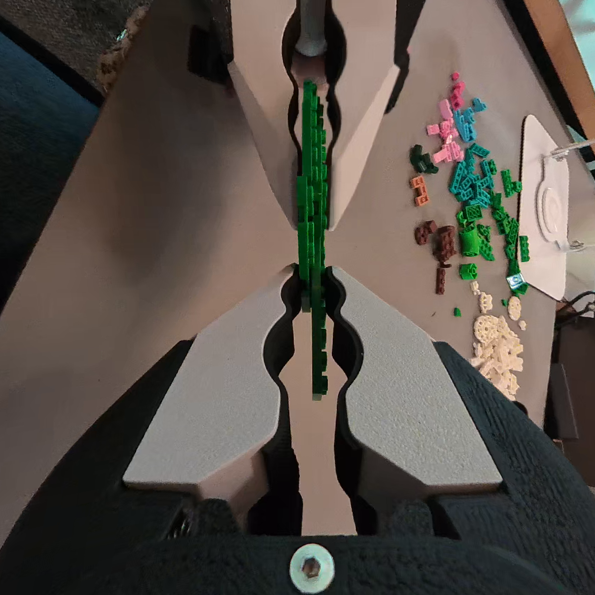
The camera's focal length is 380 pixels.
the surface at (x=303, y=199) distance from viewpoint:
5 inches
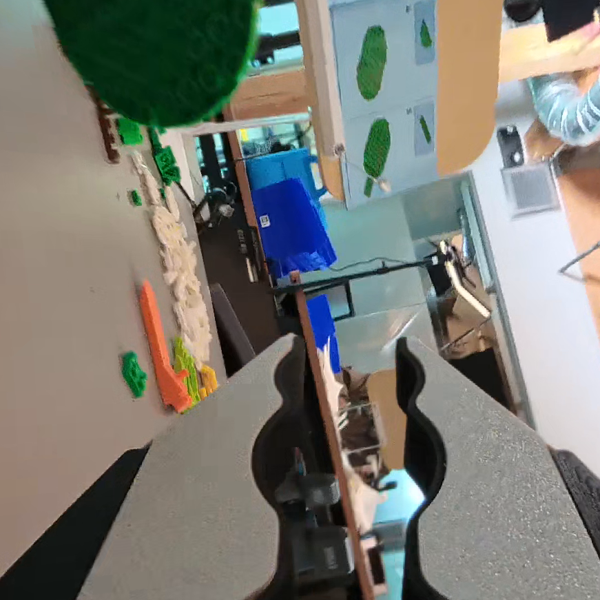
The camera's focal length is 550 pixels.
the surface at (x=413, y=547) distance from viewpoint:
3 inches
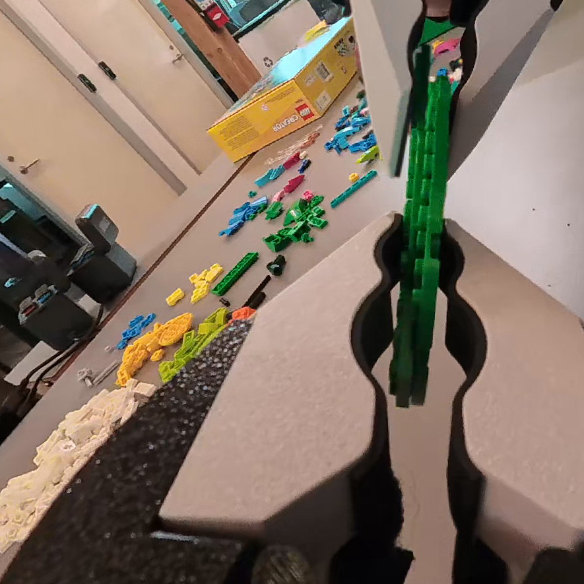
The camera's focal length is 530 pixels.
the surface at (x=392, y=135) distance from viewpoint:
6 inches
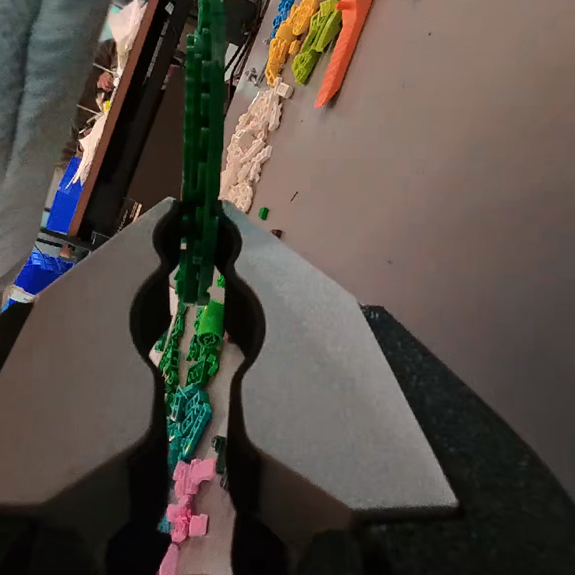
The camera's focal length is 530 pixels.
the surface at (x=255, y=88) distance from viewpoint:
18 inches
